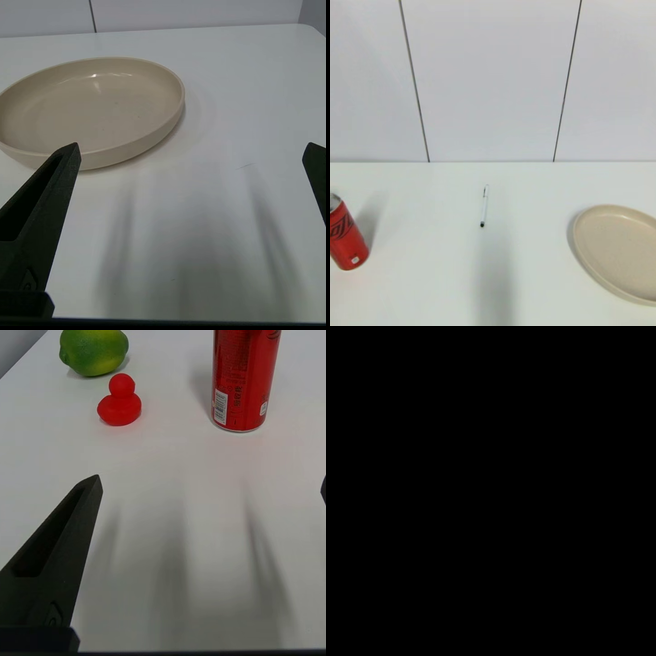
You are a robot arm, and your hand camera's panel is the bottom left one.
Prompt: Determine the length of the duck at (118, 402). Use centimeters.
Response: 5.1 centimeters.

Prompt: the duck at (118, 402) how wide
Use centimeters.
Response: 3.5 centimeters.

